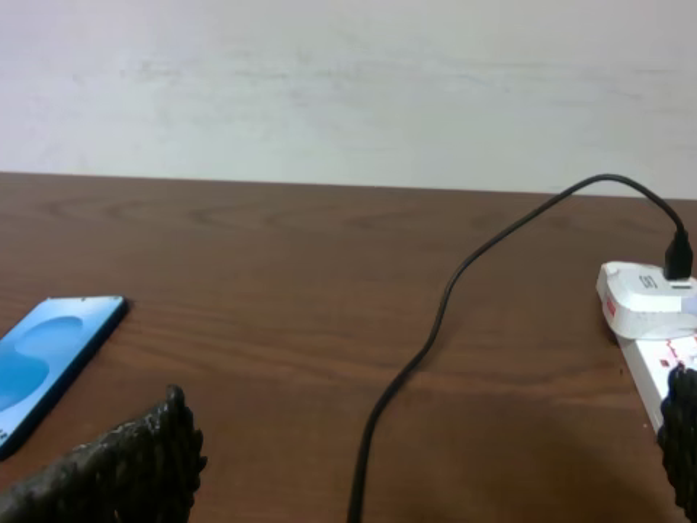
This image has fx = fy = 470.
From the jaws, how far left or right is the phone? Left 27.3 centimeters
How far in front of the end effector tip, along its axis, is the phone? Roughly 17.7 centimeters
